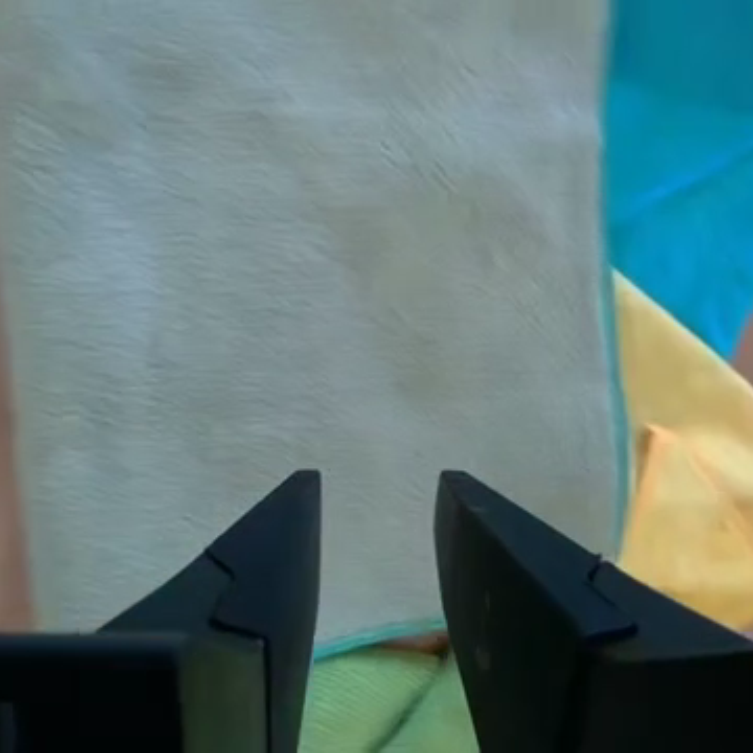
[request] How far forward must the end effector still travel before its fingertips draw level with the teal towel near [743, 74]?
[reply] 224 millimetres
[request] L/R offset to the teal towel near [743, 74] from the tips?
[reply] 174 millimetres to the right
